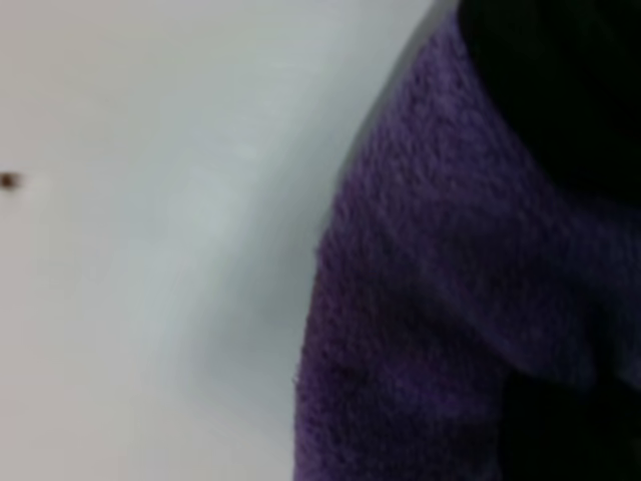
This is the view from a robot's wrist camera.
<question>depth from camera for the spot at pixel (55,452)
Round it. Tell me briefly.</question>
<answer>Roughly 15 cm from the viewpoint.</answer>
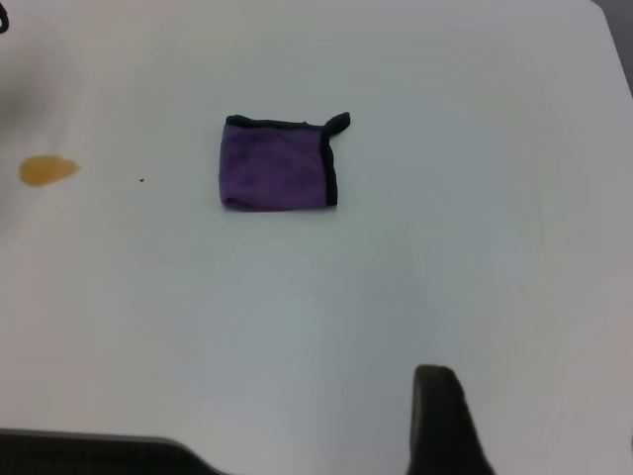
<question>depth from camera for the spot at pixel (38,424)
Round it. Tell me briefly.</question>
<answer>Roughly 46 cm from the viewpoint.</answer>
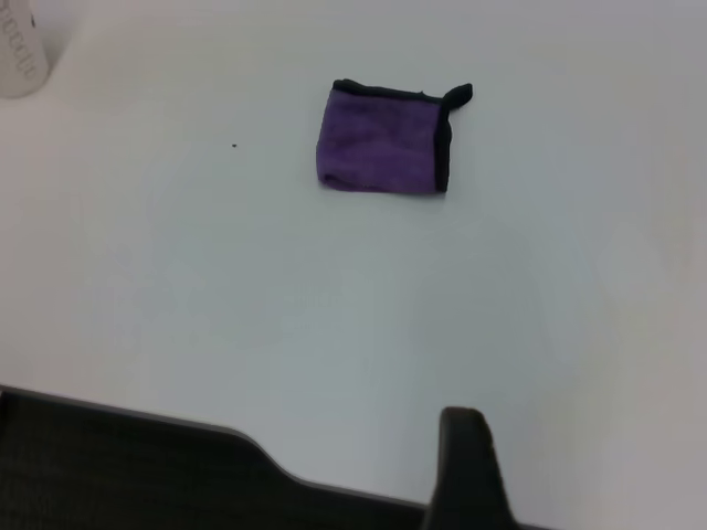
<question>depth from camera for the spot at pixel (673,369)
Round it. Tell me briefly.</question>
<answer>Roughly 49 cm from the viewpoint.</answer>
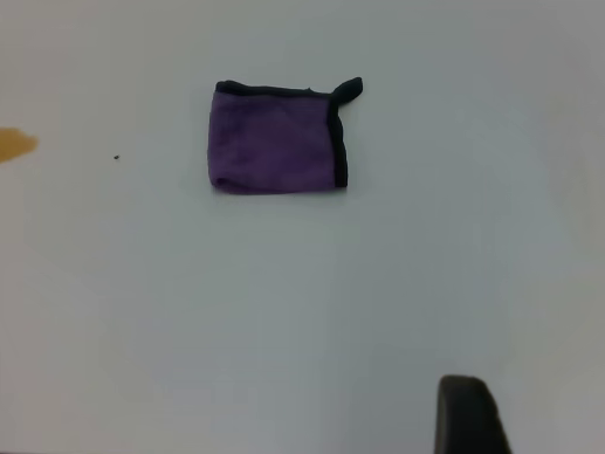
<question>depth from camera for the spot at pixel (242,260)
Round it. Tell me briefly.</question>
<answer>Roughly 54 cm from the viewpoint.</answer>
